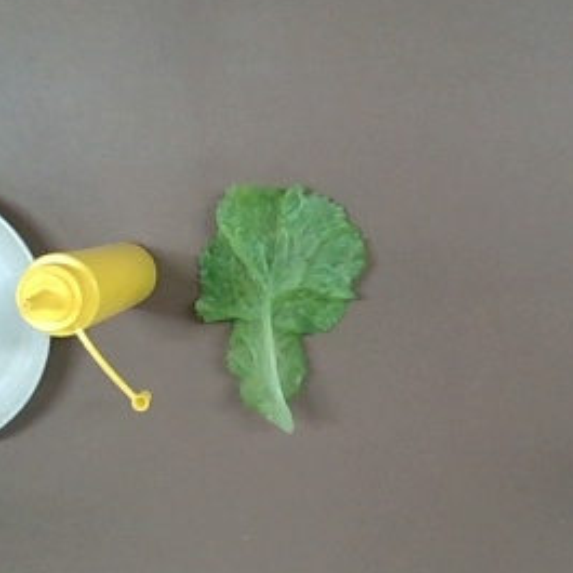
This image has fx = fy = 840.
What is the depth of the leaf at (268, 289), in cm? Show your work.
Real span ≈ 13.7 cm
Edges: (231, 369), (313, 195)
Apparent span = √((313 − 231)² + (369 − 195)²) = 192 px
Depth = focal length × real span ÷ apparent span = 840 × 13.7 ÷ 192 = 59.9 cm
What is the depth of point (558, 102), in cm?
57.8
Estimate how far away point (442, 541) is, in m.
0.63
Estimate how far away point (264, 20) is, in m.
0.58
